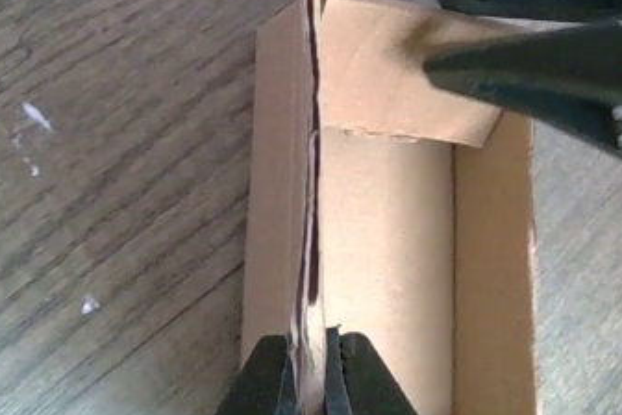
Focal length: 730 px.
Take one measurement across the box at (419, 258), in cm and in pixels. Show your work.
Physical size ~ 10.1 cm
Opposite edges: (247, 265), (534, 255)
Size in pixels = sqrt((534 - 247)**2 + (265 - 255)**2) = 287 px
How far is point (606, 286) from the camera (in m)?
0.338
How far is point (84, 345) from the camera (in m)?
0.235
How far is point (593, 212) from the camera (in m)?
0.338
